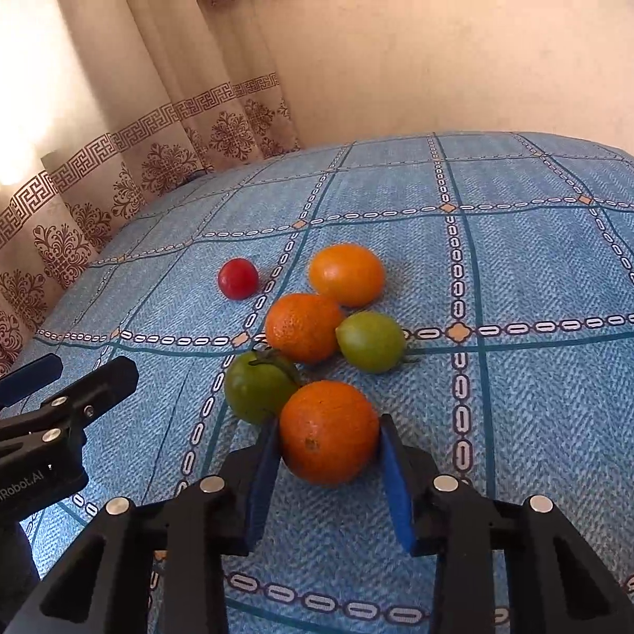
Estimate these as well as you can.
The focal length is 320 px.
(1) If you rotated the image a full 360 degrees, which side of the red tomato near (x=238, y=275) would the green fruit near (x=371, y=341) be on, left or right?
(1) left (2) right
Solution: 2
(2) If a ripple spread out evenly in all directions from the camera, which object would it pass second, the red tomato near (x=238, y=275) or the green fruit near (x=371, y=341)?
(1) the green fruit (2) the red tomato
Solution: 2
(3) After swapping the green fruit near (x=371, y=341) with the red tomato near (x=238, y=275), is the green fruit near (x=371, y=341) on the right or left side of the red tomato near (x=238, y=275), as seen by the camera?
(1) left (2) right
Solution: 1
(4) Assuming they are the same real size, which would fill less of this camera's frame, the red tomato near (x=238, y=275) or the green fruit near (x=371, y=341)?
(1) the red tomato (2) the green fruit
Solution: 1
